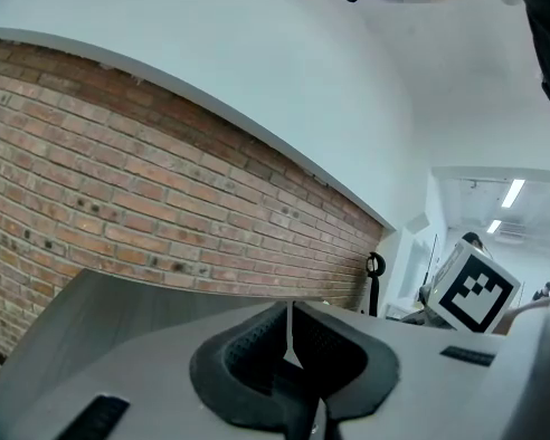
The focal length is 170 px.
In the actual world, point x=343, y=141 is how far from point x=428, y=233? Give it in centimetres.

around 234.4 centimetres

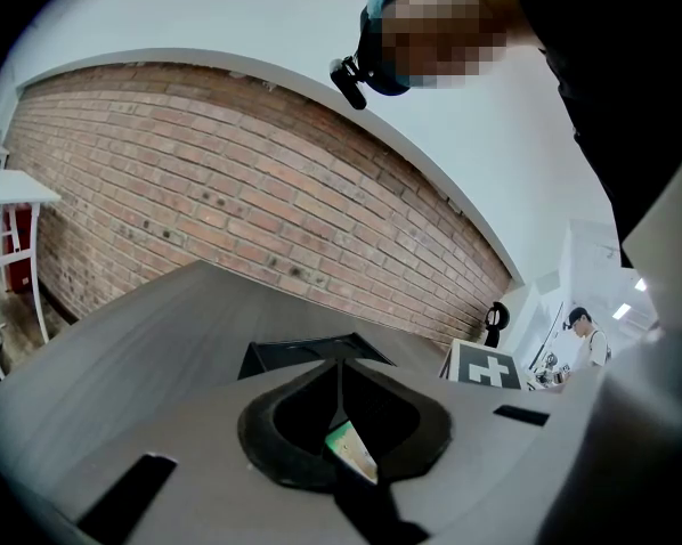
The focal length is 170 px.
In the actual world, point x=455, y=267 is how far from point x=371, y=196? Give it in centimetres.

around 60.8 centimetres

